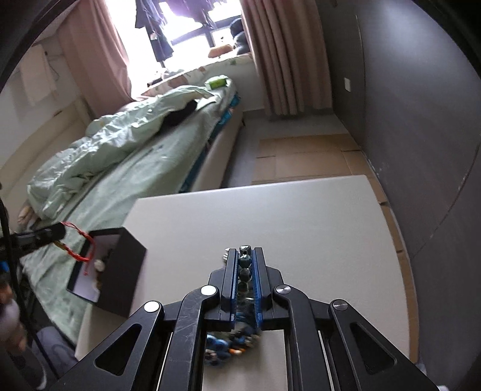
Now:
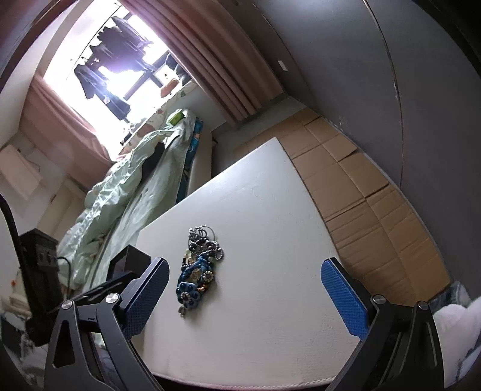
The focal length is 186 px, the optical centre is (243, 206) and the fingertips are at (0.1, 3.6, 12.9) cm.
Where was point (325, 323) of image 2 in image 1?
out of view
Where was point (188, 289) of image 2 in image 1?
[215, 347]
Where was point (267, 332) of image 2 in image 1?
out of view
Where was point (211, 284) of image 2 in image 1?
[252, 351]
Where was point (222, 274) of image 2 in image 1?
[271, 344]
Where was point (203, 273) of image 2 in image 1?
[248, 336]
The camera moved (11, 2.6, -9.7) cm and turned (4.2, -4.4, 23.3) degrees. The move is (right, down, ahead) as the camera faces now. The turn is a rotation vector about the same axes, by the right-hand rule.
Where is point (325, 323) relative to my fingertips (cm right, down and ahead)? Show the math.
Same point in image 1: out of view, so can't triangulate
Depth by eye ≈ 11.9 cm
Right of the camera ≈ 6.8 cm
Down from the camera ≈ 9.6 cm
From the fingertips = (right, down, depth) - fingertips = (6.8, 9.6, 11.9) - (0.1, 3.6, 12.9) = (6.7, 6.0, -1.0) cm
Between the fingers? no
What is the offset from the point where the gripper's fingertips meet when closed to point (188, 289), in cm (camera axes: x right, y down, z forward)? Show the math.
Same point in image 1: (215, 347)
Lens distortion: too large to triangulate
Depth by eye ≈ 22.0 cm
Right of the camera ≈ -7.3 cm
Down from the camera ≈ 10.9 cm
From the fingertips = (right, down, depth) - fingertips = (-7.3, 10.9, 22.0) - (0.1, 3.6, 12.9) = (-7.4, 7.3, 9.1) cm
Between the fingers? no
